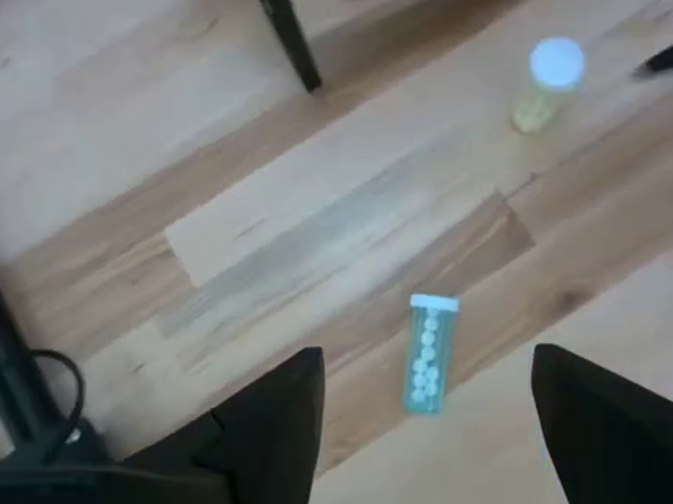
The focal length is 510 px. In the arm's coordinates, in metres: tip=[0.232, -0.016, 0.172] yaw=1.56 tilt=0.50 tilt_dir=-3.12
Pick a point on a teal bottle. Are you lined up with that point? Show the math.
Teal bottle: pixel (427, 353)
Where the gripper would land: (407, 363)
Error right in the picture ~ 0.011 m
Error up in the picture ~ 0.006 m
Picture right, in the arm's axes = (cos(yaw), sin(yaw)) = (cos(1.56), sin(1.56)) = (0.011, 1.000)
Picture up, in the arm's axes = (-sin(yaw), cos(yaw)) = (-1.000, 0.011)
Move = error right * picture right + error up * picture up = 0.011 * (0.011, 1.000) + 0.006 * (-1.000, 0.011) = (-0.006, 0.011) m
New position = tip + move = (0.232, -0.016) + (-0.006, 0.011) = (0.226, -0.005) m
Length of the move = sqrt((-0.006)**2 + 0.011**2) = 0.013 m
Lined up (within 0.02 m)? 0.013 < 0.02, so yes
